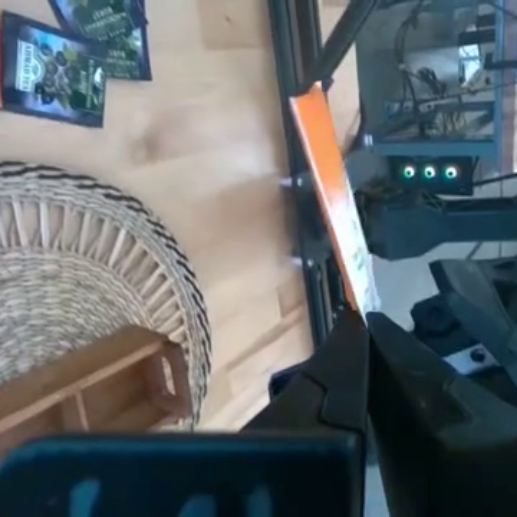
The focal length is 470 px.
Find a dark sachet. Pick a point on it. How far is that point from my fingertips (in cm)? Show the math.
Where the fingertips would meet: pixel (354, 338), depth ≈ 10.9 cm
Dark sachet: pixel (53, 78), depth ≈ 33.4 cm
Forward = object depth − fingertip depth = 33.4 − 10.9 = 22.5 cm
Right of the fingertips ≈ -19.5 cm
Down from the fingertips ≈ -14.9 cm
Straight-line distance = √(forward² + right² + down²) = √(22.5² + (-19.5)² + (-14.9)²) = 33.3 cm
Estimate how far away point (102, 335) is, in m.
0.396
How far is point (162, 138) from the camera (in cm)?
42.3
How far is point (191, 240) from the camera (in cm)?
46.6
